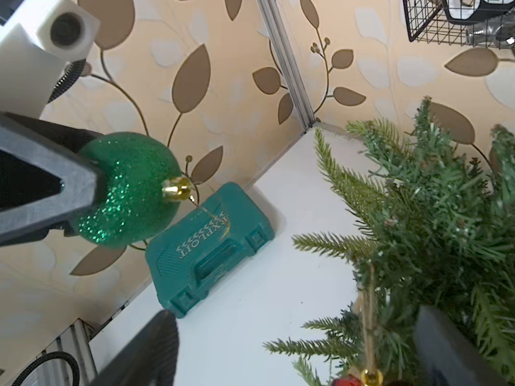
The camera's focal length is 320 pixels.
### gripper pushed 1 inch where it points... still short of the round green glitter bauble near (136, 211)? Reply YES or NO.
YES.

### Does the end effector have to travel left to line up with the round green glitter bauble near (136, 211)? Reply YES or NO.
YES.

